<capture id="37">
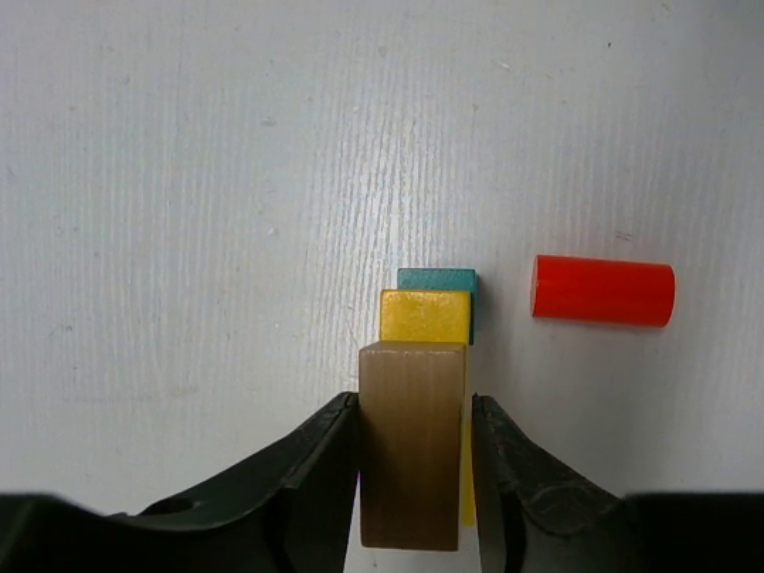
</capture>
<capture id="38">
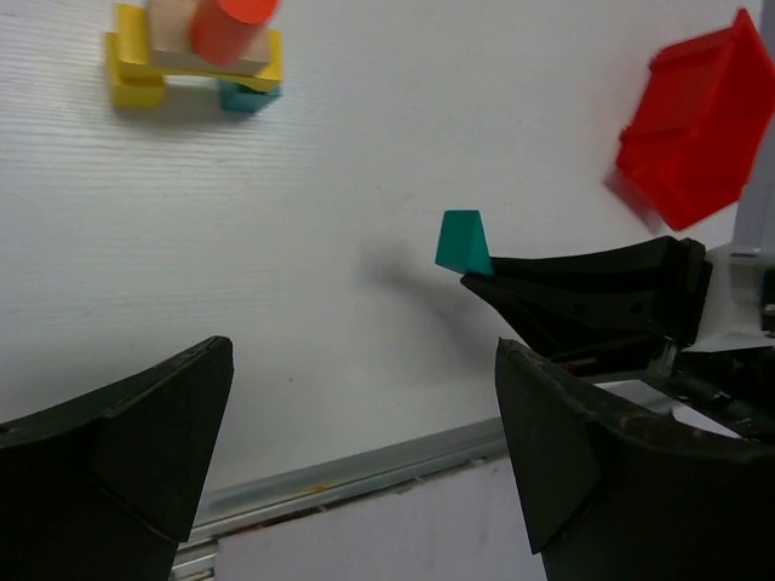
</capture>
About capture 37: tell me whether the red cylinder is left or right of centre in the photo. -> right
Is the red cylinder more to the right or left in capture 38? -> left
